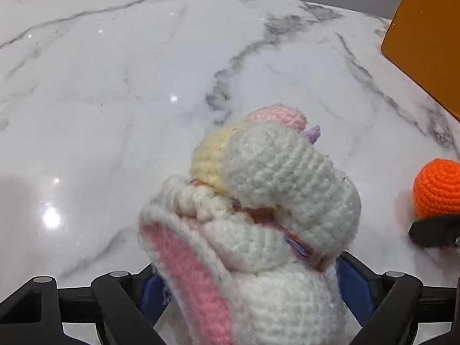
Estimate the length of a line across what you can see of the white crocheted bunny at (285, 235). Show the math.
True size ≈ 7.6 cm
Opposite edges: (172, 292), (359, 198)
Size in the image = √((359 - 172)² + (292 - 198)²) = 209 px
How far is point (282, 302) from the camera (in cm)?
10.8
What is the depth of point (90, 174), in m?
0.19
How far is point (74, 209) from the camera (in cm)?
17.1
